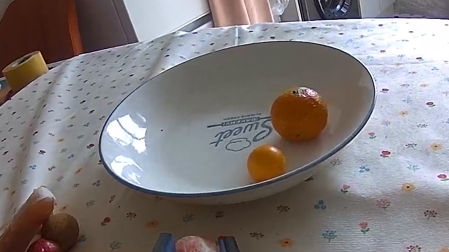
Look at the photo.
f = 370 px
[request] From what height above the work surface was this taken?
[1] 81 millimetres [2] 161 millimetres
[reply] [2]
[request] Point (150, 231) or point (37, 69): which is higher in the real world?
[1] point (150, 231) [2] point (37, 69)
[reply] [2]
